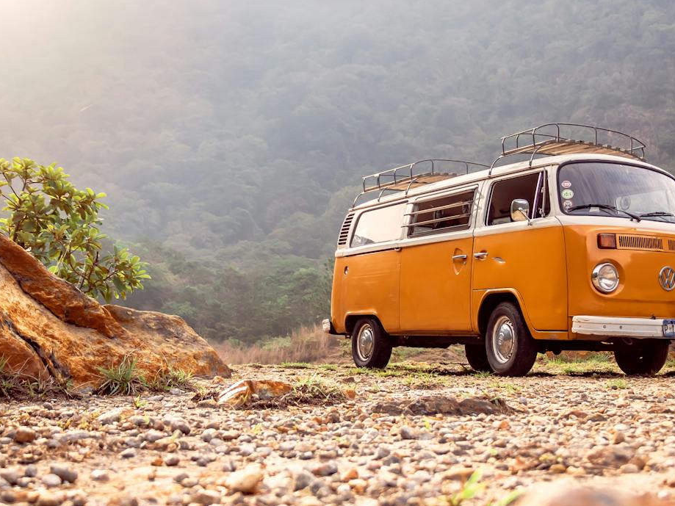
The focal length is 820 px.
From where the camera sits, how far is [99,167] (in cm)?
6189

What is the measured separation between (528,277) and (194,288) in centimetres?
2840

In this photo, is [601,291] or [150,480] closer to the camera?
[150,480]

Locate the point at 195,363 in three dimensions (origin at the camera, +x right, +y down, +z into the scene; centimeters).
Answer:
(-143, 112, 841)

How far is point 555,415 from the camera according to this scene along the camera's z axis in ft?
16.0

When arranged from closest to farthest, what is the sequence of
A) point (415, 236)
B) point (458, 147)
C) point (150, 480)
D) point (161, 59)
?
point (150, 480) → point (415, 236) → point (458, 147) → point (161, 59)

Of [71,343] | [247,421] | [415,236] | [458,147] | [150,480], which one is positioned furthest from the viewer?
[458,147]

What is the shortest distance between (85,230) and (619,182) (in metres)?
6.03

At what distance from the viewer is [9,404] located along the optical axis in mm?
5724

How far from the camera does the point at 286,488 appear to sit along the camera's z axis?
9.78 ft

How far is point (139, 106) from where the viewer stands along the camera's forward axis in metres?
71.8

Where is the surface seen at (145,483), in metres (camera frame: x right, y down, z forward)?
(-0.76, 0.92, 3.30)

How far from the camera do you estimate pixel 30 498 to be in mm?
2948

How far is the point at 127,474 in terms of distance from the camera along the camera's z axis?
11.6 ft

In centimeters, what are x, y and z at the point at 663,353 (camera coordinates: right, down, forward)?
(380, 117, 921)

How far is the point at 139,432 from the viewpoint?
4.44 meters

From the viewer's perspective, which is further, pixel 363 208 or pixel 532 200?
pixel 363 208

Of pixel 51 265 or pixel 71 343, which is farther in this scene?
pixel 51 265

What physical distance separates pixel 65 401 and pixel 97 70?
7466 cm

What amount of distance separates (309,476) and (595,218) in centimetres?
584

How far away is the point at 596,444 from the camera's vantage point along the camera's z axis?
3670 millimetres

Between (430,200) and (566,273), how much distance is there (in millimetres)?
2678

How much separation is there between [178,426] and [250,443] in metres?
0.63
